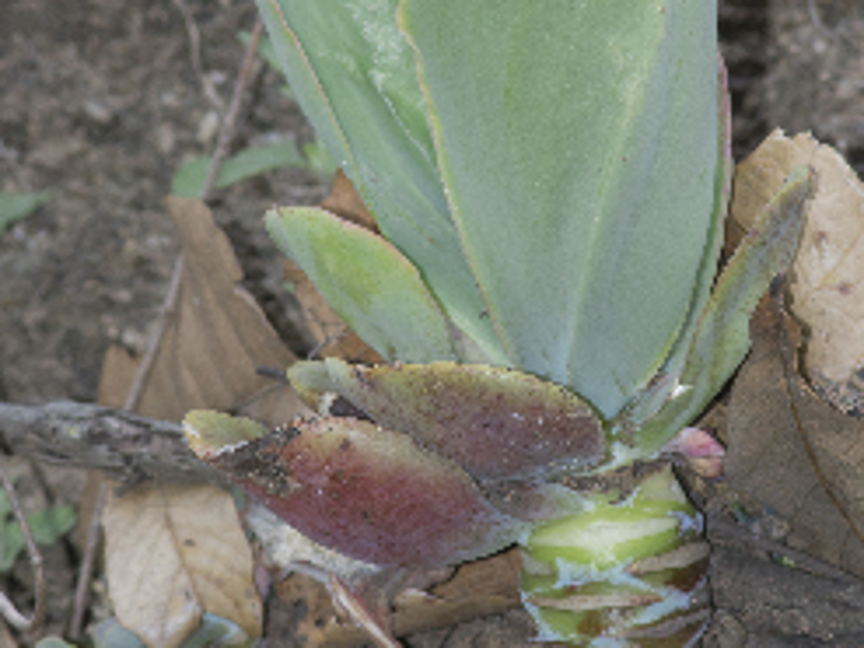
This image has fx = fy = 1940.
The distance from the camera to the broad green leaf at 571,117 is 31.0 centimetres.
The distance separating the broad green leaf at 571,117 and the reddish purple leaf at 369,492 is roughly 7.2 centimetres.
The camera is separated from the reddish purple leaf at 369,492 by 32.4 centimetres.
